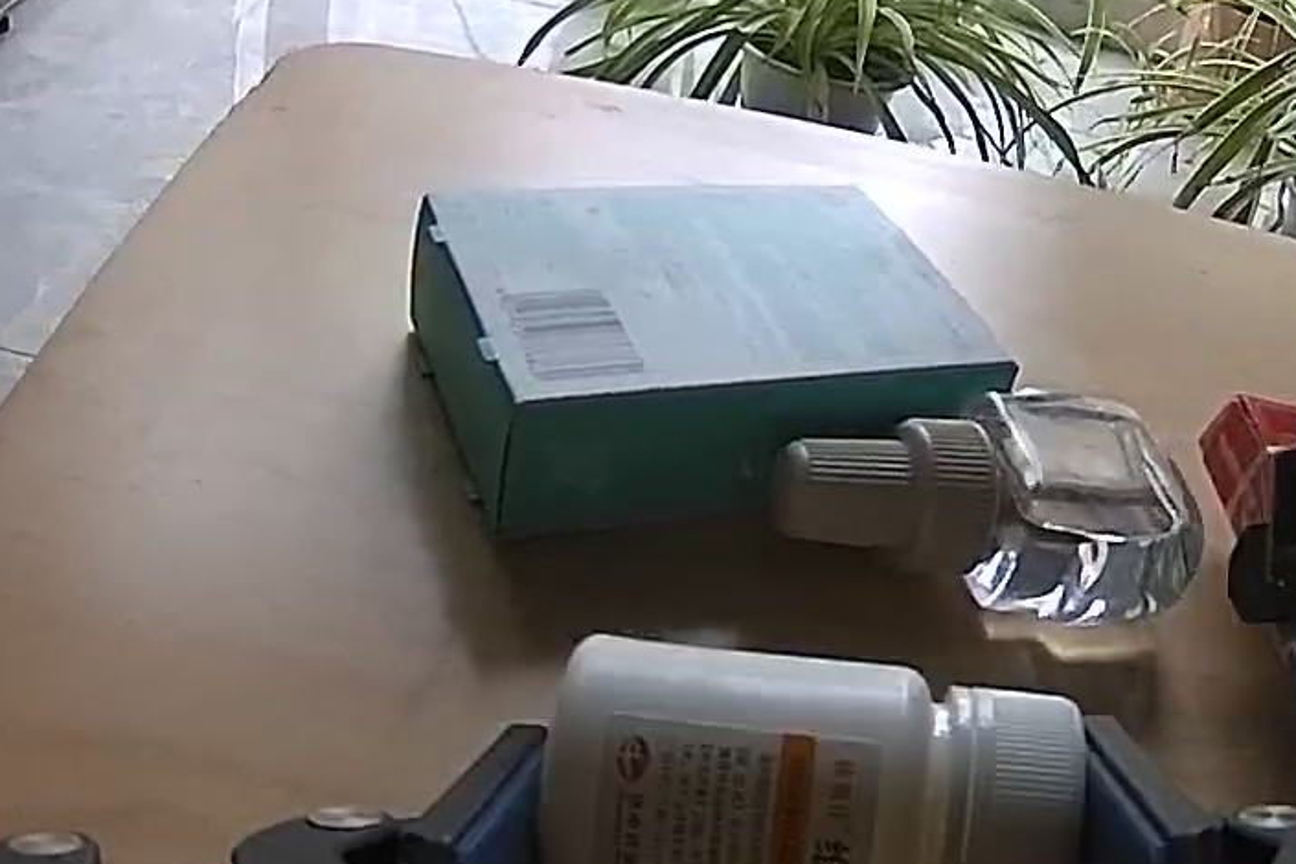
- What does the teal box measure lengthwise?
- 10.4 cm.
- Which has the lower depth value, the teal box or the white pill bottle?
- That's the white pill bottle.
